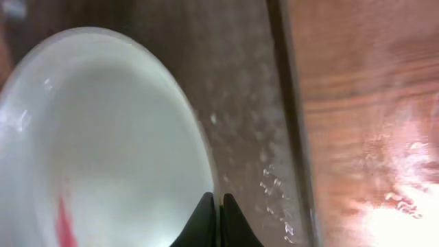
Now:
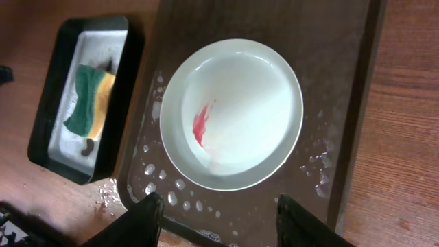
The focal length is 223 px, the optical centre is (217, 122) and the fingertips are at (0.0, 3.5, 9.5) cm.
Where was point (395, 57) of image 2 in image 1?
[321, 64]
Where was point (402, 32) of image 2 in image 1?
[318, 27]
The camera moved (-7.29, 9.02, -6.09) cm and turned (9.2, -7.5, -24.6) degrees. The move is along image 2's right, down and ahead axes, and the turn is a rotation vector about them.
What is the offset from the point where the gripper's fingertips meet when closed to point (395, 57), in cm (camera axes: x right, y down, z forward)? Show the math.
Match in image 1: (321, 64)
Lens distortion: small
Without the rotation = (321, 64) rotated by (-9.2, 7.5, 24.6) degrees = (365, 155)
Shift in y = 155 - 57 = 98 px
Pixels from centre = 155 - 122 = 33 px
Depth = (focal length * move down - pixels from centre * move ahead) / shift = (223 * 9.02 - 33 * (-6.09)) / 98 = (2011.46 - (-200.97)) / 98 = 2212.43 / 98 = 22.6 cm
Right of the camera ≈ 18.3 cm
Down from the camera ≈ -6.7 cm
Offset = (right, down, depth) - fingertips = (18.3, -6.7, 22.6) - (0.0, 3.5, 9.5) = (18.3, -10.2, 13.1) cm
Between the fingers? no
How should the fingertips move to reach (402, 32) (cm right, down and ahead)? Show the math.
Match in image 1: (318, 27)
Lens distortion: small
Without the rotation = (318, 27) rotated by (-9.2, 7.5, 24.6) degrees = (375, 118)
Shift in y = 118 - 32 = 86 px
Pixels from centre = 118 - 122 = -4 px
Depth = (focal length * move down - pixels from centre * move ahead) / shift = (223 * 9.02 - (-4) * (-6.09)) / 86 = (2011.46 - 24.36) / 86 = 1987.1 / 86 = 23.1 cm
Right of the camera ≈ 19.4 cm
Down from the camera ≈ -9.5 cm
Offset = (right, down, depth) - fingertips = (19.4, -9.5, 23.1) - (0.0, 3.5, 9.5) = (19.4, -13.0, 13.6) cm
Between the fingers? no
